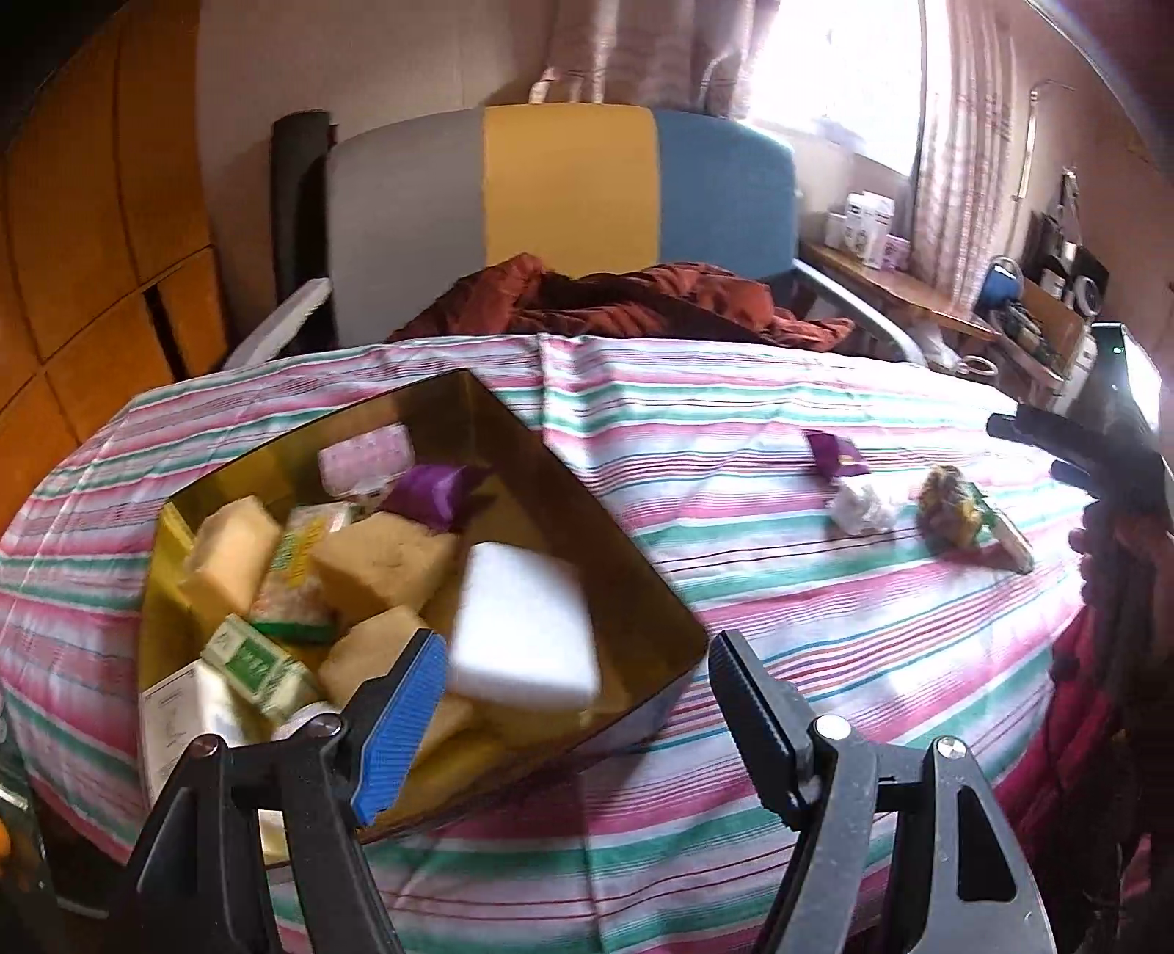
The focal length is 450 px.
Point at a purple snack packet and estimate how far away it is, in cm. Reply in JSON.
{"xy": [430, 494], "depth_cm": 26.7}
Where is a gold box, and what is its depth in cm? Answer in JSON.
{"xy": [650, 641], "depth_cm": 22.6}
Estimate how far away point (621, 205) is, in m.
0.819
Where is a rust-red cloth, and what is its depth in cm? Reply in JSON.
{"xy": [682, 299], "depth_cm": 57.2}
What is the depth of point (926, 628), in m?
0.231
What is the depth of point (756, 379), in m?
0.448
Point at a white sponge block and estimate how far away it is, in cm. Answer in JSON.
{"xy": [523, 643], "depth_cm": 17.7}
